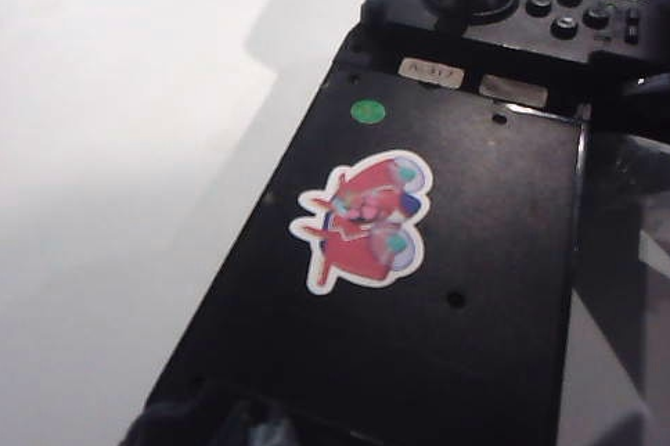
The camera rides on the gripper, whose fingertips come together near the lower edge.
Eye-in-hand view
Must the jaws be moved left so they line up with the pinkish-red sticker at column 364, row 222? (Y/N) N
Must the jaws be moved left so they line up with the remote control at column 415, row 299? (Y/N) N
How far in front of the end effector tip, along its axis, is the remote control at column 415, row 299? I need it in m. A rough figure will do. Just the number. 0.05
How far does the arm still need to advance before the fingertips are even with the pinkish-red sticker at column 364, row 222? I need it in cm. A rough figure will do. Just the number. 7
